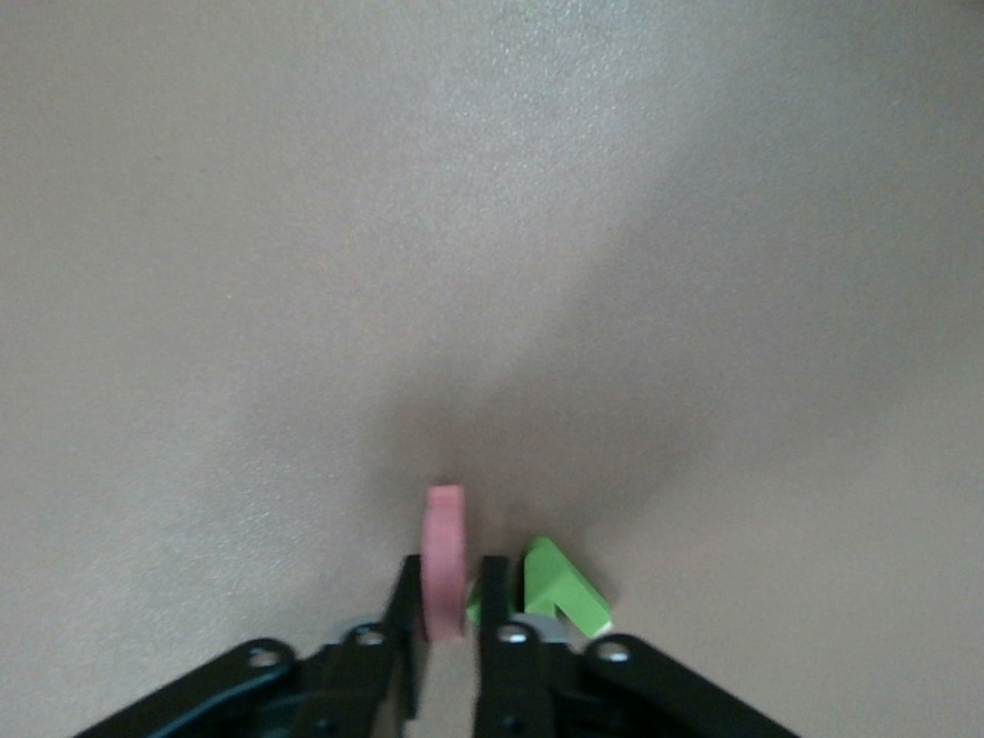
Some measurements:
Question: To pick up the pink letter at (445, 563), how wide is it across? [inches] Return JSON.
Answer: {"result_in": 0.4}

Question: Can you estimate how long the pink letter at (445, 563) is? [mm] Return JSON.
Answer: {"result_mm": 39}

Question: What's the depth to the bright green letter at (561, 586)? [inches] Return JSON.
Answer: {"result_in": 6.2}

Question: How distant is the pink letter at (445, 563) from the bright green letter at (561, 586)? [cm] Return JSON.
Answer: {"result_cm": 3.5}

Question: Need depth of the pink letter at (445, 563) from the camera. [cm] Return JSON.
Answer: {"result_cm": 14.1}

